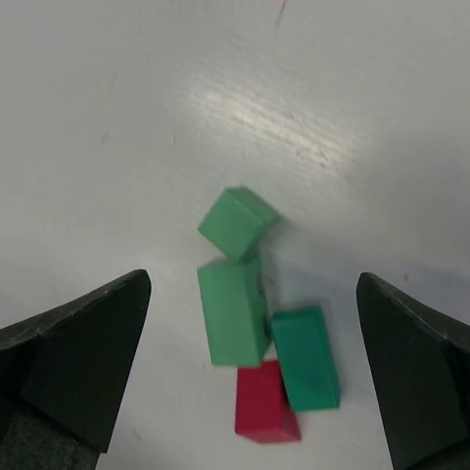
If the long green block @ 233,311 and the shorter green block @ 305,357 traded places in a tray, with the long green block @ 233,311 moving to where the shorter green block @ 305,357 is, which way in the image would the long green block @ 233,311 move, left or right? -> right
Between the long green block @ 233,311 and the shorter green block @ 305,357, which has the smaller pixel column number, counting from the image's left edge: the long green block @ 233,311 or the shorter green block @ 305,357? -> the long green block
